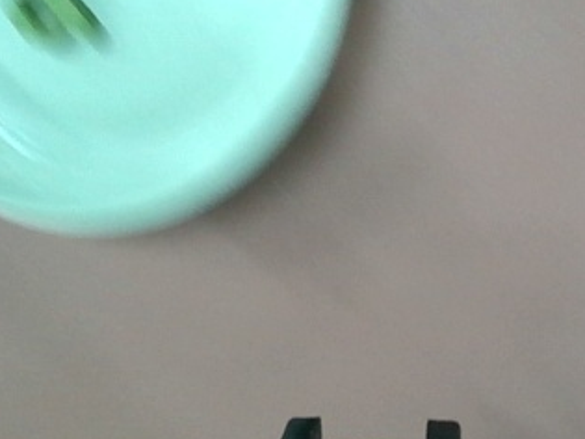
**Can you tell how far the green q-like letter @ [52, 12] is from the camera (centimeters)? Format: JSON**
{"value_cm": 27.9}

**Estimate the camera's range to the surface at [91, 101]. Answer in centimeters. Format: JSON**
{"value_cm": 28.3}

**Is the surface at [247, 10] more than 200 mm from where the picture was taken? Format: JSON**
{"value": true}

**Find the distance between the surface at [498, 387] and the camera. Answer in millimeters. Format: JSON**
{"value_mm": 255}

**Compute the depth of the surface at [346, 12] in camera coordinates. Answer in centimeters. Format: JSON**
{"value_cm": 25.4}

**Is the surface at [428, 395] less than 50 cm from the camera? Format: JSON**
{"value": true}

